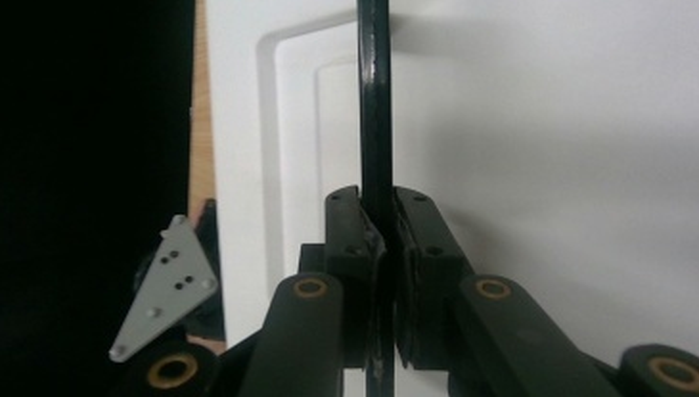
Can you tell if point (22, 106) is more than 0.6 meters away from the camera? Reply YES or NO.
YES
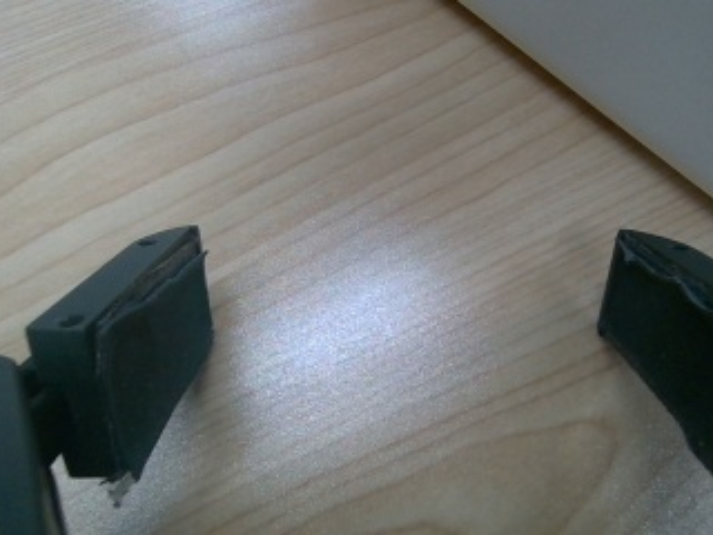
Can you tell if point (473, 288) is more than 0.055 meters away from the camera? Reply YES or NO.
YES
